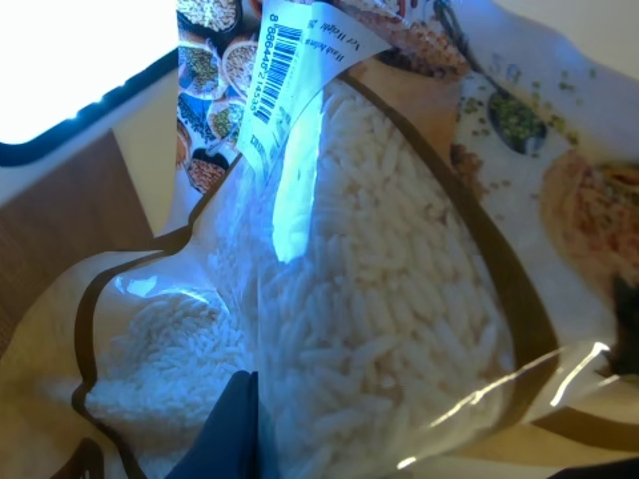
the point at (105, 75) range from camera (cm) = 12
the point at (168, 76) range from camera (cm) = 14
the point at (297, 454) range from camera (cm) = 6
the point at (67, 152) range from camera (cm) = 12
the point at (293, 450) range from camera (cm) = 6
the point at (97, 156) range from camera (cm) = 24
